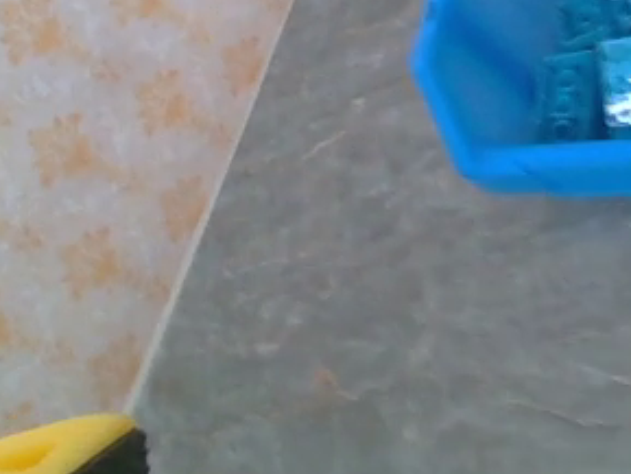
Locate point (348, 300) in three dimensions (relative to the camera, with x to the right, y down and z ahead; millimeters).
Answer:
(22, 39, 551)

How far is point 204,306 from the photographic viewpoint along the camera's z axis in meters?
0.650

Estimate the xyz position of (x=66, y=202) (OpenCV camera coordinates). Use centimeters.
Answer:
(-19.0, -2.9, 69.9)

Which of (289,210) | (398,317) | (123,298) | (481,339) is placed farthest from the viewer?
(123,298)

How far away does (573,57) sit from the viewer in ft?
1.504

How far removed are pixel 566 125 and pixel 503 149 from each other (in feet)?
0.162

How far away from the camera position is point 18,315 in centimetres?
68.7

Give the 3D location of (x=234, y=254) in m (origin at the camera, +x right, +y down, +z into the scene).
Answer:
(-0.057, 0.011, 0.648)

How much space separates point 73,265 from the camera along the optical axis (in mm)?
710

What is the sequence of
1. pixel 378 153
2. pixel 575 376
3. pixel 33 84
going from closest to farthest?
pixel 575 376 < pixel 378 153 < pixel 33 84

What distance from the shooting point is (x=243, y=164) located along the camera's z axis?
0.682m

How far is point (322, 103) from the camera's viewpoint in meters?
0.642

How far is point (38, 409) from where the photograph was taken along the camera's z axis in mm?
707

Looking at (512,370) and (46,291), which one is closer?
(512,370)

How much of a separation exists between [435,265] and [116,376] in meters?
0.343

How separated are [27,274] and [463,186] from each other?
0.353 meters

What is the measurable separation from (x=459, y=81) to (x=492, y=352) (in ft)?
0.482

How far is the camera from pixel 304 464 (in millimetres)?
529

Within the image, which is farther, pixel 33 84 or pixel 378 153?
pixel 33 84

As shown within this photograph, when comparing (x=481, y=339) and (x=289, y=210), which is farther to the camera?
(x=289, y=210)

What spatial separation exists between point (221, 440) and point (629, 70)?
35.3cm

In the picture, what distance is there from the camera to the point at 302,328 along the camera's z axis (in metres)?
0.572

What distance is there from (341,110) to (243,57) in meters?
0.199
